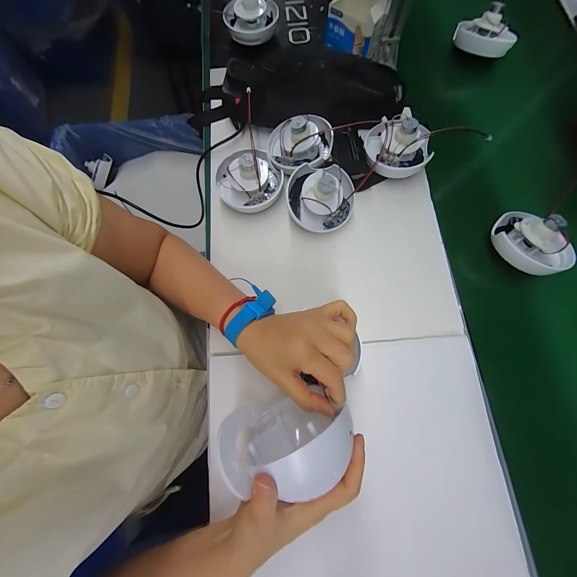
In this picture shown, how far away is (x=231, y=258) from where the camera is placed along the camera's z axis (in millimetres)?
412

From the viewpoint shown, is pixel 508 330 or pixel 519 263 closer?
pixel 519 263

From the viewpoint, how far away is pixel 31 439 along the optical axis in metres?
0.174

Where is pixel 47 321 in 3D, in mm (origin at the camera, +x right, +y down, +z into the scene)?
(-178, 24, 185)

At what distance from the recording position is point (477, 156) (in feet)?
2.376

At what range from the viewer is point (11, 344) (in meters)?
0.171

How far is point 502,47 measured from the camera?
448 mm

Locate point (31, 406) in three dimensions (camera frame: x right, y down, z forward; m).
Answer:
(-0.181, 0.083, 0.176)

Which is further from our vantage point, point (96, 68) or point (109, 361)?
point (96, 68)

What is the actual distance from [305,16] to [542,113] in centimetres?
58.6

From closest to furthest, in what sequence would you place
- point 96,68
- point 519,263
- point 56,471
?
point 56,471, point 519,263, point 96,68

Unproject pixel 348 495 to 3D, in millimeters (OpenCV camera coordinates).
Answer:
(54, 185, 223)

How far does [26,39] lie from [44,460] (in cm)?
174.5

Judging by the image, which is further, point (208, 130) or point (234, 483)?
point (208, 130)

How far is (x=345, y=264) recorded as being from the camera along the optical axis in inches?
16.54

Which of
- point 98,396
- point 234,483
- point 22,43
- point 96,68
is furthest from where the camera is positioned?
point 96,68

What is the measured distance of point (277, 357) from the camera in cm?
23.6

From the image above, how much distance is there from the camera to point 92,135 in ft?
2.195

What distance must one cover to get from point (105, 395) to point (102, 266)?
0.361 feet

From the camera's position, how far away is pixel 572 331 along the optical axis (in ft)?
1.428

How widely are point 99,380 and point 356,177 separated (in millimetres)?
435

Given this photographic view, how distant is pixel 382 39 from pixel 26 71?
1.546m

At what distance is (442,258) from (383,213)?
0.395 feet
